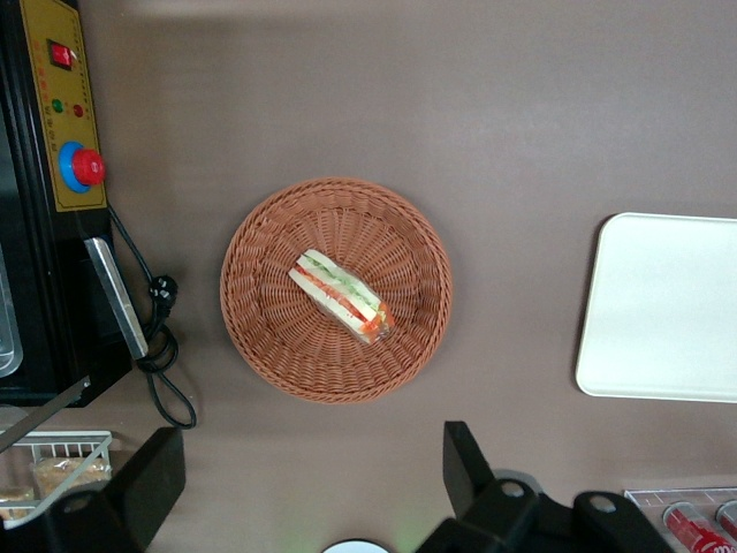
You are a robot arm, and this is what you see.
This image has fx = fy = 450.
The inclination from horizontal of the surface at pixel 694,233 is 0°.
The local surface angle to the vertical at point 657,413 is 90°.
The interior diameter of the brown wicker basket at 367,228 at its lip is 27.6 centimetres.
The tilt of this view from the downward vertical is 12°.
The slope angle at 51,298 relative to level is 46°.
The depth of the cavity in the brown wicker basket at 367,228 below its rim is 4.0 centimetres.
